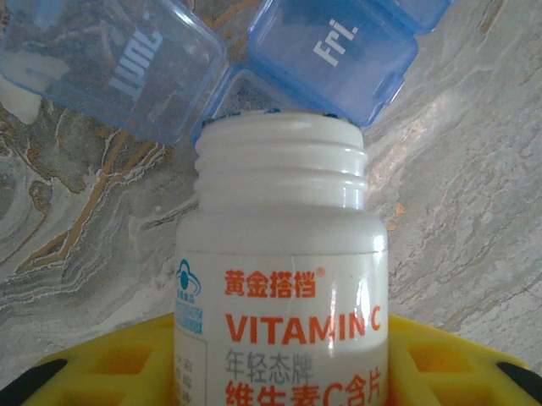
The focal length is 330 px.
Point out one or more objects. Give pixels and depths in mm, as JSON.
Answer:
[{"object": "white bottle", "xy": [284, 279], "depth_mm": 54}, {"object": "blue pill box", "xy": [330, 59], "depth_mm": 83}]

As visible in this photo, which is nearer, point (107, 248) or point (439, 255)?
point (107, 248)

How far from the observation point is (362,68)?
0.086m

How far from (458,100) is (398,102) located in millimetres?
23

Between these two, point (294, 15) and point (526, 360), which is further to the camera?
point (526, 360)

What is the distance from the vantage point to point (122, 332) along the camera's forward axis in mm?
76

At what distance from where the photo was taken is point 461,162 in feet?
0.402

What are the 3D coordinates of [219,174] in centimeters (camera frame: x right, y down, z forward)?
(-1.0, -0.5, 6.1)

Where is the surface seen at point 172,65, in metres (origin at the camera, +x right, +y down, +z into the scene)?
(-0.031, -0.041, 0.098)

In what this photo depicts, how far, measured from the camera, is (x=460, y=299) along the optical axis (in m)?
0.141

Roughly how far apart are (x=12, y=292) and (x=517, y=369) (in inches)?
5.58

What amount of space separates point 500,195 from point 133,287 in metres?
0.143

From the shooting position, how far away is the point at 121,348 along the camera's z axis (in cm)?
7.1

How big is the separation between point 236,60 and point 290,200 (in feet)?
0.203

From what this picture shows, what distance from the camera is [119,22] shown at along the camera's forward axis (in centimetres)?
9.3

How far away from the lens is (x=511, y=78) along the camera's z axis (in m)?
0.116

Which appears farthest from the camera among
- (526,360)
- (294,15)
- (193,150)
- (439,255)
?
(526,360)

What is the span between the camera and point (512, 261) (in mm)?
140
